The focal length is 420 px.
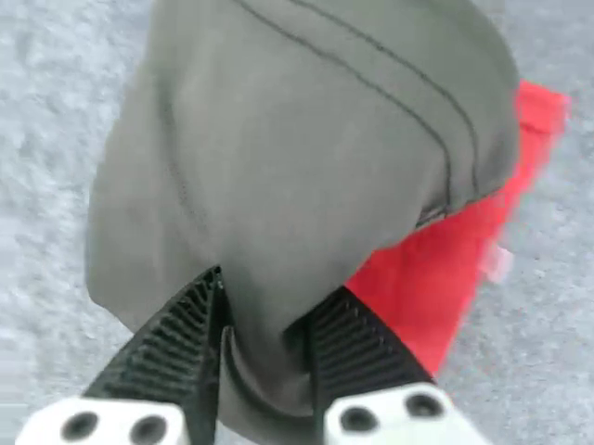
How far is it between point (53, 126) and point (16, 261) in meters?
0.071

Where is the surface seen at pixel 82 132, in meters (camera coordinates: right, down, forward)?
(-0.097, -0.040, 0.196)

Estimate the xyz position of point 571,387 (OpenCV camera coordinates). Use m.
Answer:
(0.192, 0.117, 0.290)

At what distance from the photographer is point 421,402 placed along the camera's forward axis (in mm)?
78

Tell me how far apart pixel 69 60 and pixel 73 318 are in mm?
127

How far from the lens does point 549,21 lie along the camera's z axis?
220 mm

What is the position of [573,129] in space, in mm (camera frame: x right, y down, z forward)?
(159, -50, 239)

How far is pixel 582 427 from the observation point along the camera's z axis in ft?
0.989

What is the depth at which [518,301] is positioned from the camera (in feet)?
0.872

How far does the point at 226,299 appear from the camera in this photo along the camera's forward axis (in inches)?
4.90

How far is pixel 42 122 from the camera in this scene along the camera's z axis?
192 millimetres

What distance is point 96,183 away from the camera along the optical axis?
0.184m

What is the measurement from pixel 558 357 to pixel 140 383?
29.2 cm

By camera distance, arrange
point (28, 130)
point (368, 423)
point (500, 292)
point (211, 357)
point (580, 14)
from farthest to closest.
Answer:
1. point (500, 292)
2. point (580, 14)
3. point (28, 130)
4. point (211, 357)
5. point (368, 423)

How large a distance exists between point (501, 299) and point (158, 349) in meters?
0.236

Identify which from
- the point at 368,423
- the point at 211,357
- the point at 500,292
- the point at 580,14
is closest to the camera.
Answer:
the point at 368,423

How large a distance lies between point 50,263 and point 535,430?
32.9cm

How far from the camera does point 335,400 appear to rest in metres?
0.082

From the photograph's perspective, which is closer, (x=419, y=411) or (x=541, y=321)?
(x=419, y=411)

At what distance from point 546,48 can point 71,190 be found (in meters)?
0.252

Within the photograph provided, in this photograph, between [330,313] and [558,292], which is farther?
[558,292]

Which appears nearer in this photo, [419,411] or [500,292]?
[419,411]

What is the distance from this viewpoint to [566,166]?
0.245 meters
